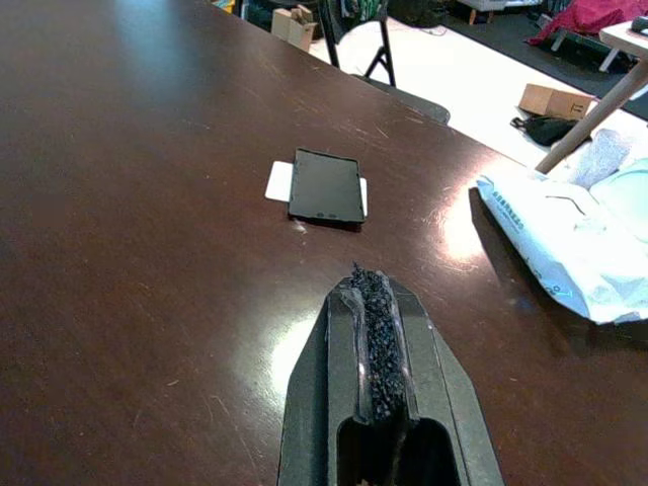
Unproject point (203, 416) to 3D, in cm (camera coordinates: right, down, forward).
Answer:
(-5.4, 7.9, 18.4)

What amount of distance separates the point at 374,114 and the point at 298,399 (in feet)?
1.35

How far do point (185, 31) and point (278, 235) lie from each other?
362mm

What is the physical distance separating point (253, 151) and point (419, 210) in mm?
148

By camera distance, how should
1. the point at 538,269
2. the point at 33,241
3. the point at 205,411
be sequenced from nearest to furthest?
the point at 205,411
the point at 33,241
the point at 538,269

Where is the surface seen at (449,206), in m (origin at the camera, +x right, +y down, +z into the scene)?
(0.106, -0.029, 0.349)

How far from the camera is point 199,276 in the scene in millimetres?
242

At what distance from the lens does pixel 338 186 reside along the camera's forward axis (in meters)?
0.33

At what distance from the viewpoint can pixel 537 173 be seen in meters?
0.40

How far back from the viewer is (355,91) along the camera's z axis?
0.48 m

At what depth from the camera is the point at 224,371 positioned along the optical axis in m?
0.20

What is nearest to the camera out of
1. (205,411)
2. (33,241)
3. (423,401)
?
(423,401)

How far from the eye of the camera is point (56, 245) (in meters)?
0.24

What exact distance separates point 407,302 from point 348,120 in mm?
360

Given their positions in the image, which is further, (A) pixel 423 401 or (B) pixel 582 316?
(B) pixel 582 316

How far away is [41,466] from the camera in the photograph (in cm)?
16.0

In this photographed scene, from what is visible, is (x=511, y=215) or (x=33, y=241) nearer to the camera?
(x=33, y=241)

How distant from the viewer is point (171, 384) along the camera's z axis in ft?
0.63

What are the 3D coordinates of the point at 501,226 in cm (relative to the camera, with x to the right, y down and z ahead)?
(14.4, -1.1, 33.3)

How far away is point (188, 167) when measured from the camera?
0.32 metres

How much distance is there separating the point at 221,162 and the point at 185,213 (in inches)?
2.63

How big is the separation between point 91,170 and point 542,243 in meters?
0.32
